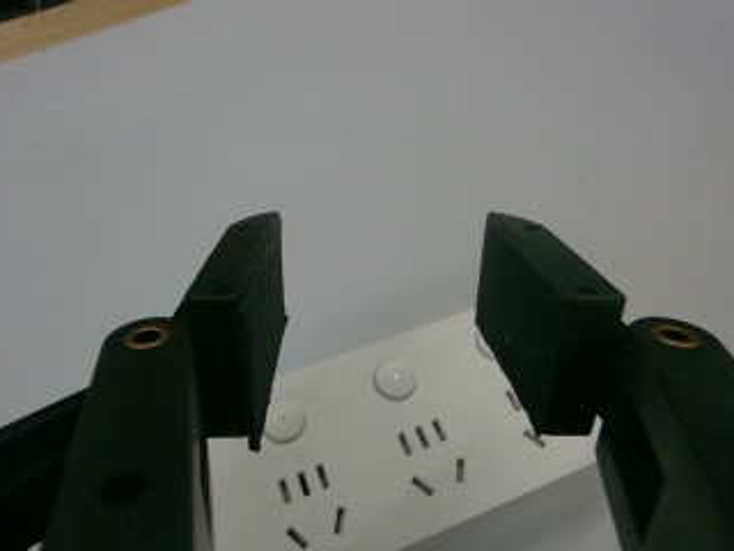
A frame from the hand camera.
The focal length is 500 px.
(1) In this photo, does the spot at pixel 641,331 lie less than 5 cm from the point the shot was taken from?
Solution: No
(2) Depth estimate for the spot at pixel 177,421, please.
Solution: 6.0 cm
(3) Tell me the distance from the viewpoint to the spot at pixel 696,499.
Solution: 5.4 cm
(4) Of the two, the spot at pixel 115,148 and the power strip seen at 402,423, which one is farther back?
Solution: The spot at pixel 115,148
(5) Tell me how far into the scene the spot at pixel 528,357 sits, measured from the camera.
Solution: 9.1 cm
